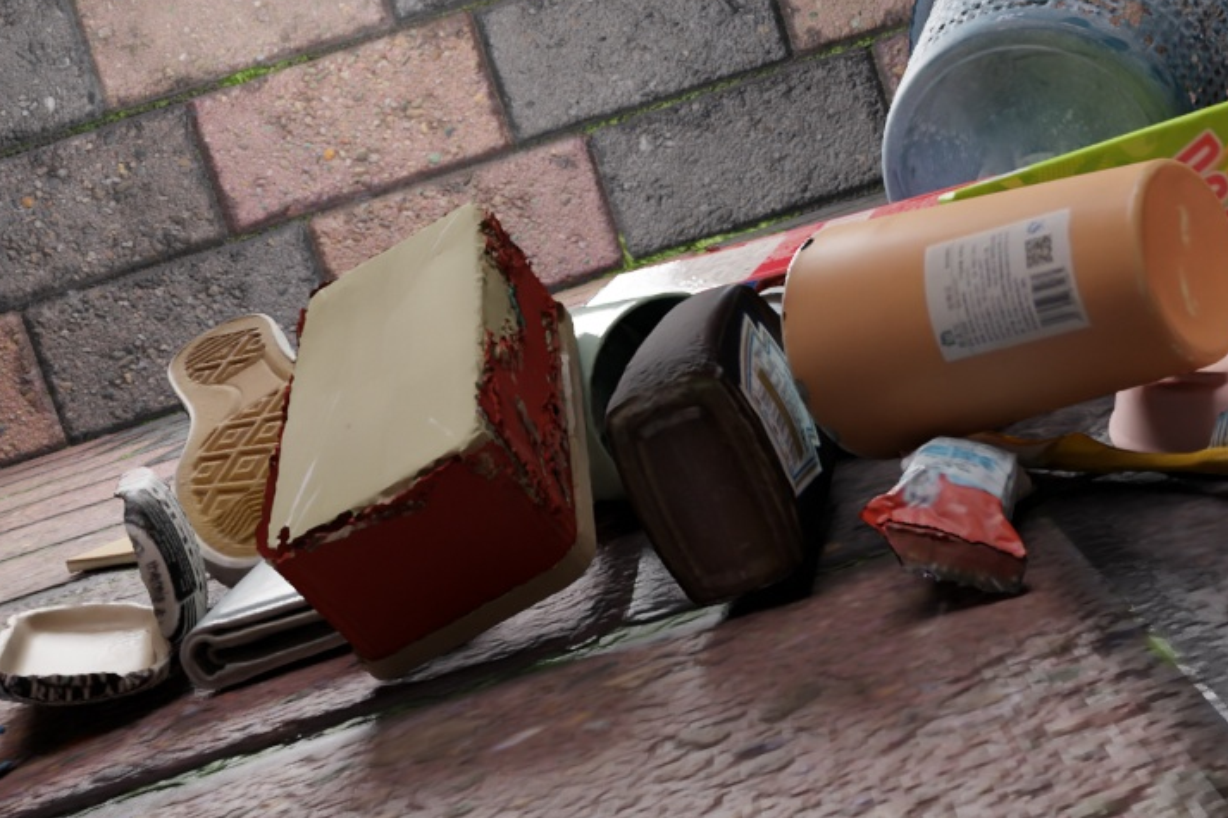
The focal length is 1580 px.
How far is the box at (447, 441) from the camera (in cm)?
53.5
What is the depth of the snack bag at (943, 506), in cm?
43.0
